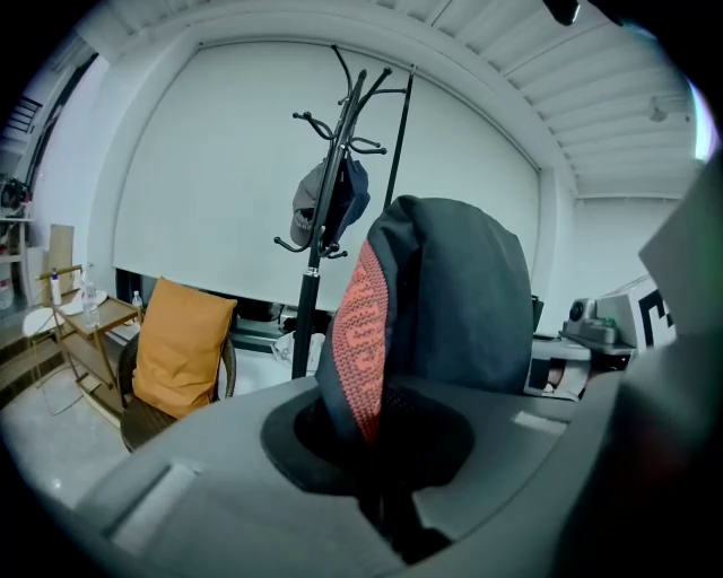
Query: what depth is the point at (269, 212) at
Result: 71.6 centimeters
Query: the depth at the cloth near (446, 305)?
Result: 9.6 centimeters
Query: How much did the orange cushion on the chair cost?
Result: I can't tell from the photo what the cushion cost.
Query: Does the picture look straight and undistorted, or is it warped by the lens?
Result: It is strongly warped like a fisheye view, with curved lines and dark corners.
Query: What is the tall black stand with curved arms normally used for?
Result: It is normally used for hanging up coats, hats and similar items.
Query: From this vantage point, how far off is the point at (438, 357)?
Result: 9.4 centimeters
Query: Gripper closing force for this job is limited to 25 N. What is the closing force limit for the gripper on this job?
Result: The gripper's closing force is limited to 25 N.
